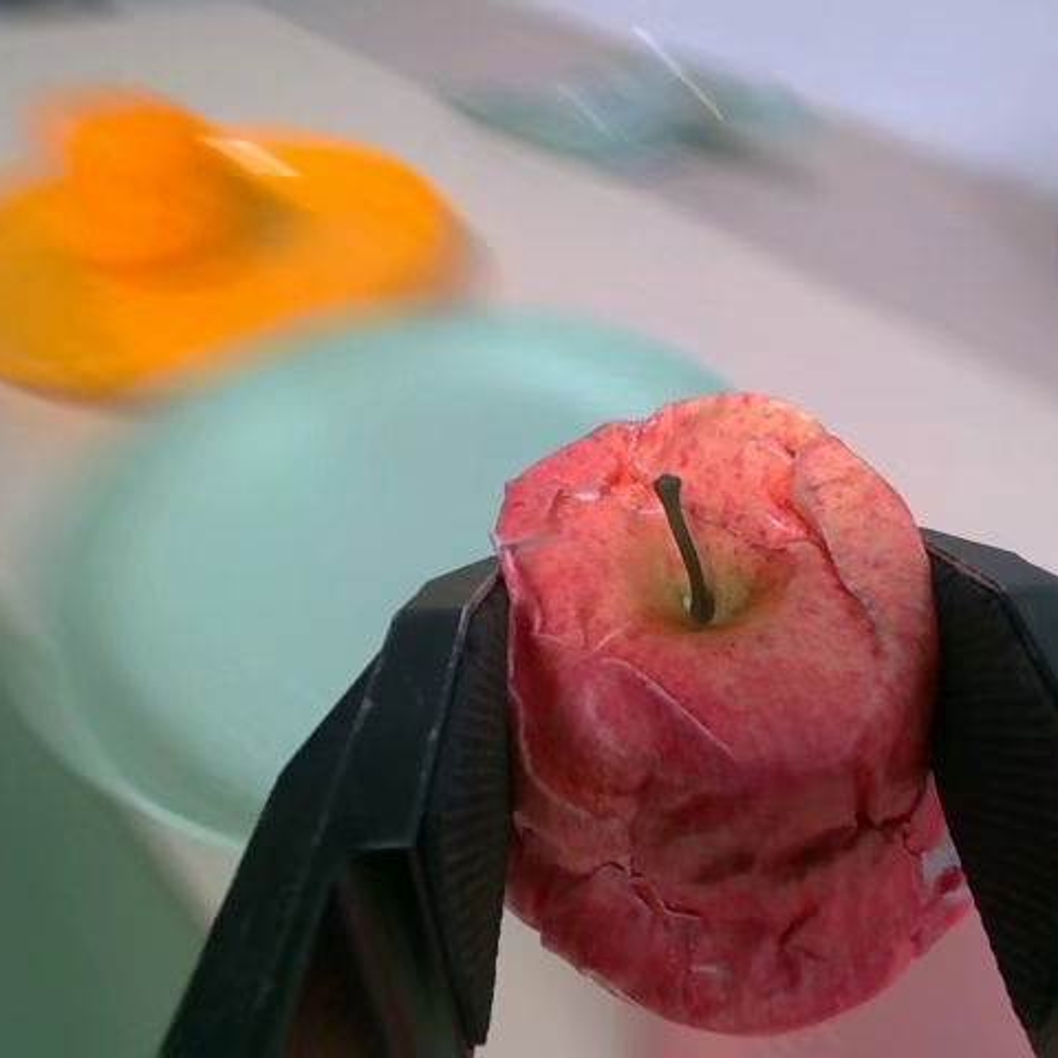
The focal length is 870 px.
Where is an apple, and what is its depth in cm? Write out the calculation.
Position in the image: (732, 854)
Endpoints: (514, 741), (932, 691)
Size in pixels = sqrt((932 - 514)**2 + (741 - 691)**2) = 421 px
Actual size ~ 4.0 cm
Depth = focal length * actual size / size in pixels = 870 * 4.0 / 421 = 8.3 cm
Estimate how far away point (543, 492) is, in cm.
10.2
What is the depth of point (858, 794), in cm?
7.9
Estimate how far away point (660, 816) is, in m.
0.078
